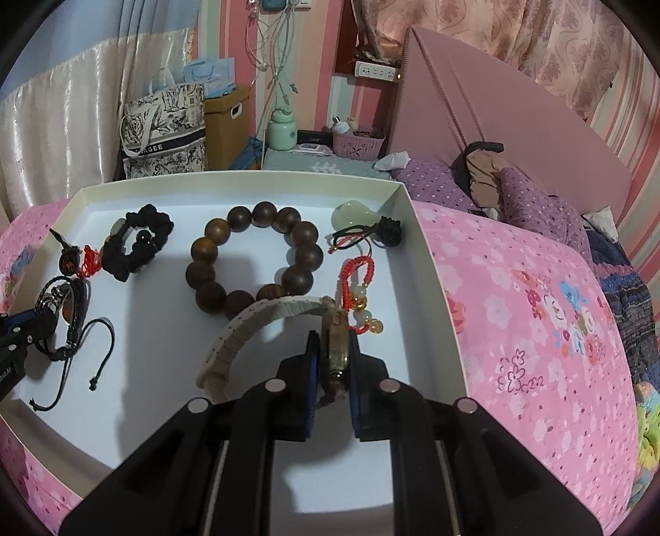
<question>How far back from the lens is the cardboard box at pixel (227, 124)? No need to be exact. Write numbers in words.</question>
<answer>twenty-seven inches</answer>
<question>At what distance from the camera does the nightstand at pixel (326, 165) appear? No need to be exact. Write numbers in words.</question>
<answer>thirty-three inches</answer>
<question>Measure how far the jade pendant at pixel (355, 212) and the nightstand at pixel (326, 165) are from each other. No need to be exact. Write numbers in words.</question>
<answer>twenty-eight inches</answer>
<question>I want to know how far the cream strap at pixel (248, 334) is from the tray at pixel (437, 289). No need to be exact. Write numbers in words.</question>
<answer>four inches</answer>
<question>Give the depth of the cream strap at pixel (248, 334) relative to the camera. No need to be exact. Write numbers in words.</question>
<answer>five inches</answer>
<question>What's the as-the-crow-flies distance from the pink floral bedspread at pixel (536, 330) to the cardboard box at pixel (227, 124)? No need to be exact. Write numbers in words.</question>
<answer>thirty-six inches</answer>
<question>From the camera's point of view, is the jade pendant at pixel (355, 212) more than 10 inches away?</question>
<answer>no</answer>
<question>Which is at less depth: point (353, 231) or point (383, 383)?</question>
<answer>point (383, 383)</answer>
